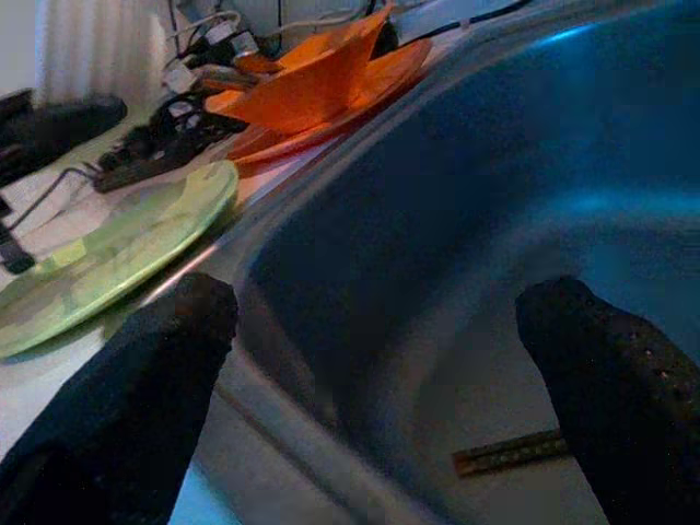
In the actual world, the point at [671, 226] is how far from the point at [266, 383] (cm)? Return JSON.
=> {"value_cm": 36.0}
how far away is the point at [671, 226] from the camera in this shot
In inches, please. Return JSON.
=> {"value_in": 14.0}
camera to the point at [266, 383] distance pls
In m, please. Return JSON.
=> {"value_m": 0.162}
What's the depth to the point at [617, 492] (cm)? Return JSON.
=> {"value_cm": 6.9}
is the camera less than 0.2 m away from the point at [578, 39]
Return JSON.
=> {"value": false}
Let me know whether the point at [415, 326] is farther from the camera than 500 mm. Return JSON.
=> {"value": false}
